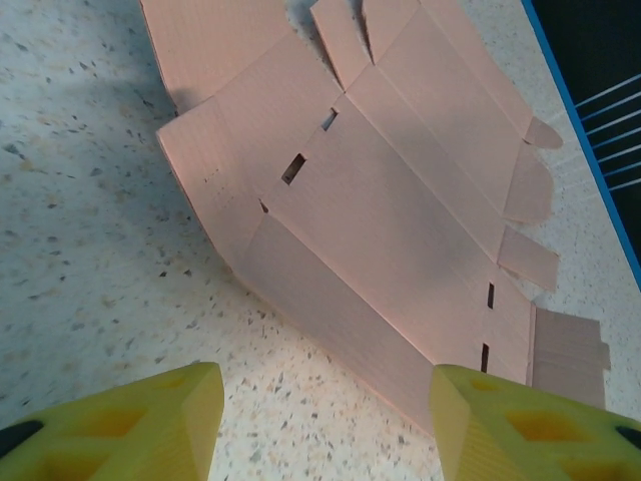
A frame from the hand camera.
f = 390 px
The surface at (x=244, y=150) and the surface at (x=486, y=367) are 17.5 cm apart.
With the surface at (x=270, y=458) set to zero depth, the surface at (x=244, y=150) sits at 2.7 cm.
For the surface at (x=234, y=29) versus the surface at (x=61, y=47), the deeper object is the surface at (x=234, y=29).
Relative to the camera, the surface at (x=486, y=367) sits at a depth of 21.9 cm.
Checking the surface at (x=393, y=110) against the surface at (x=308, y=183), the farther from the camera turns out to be the surface at (x=393, y=110).
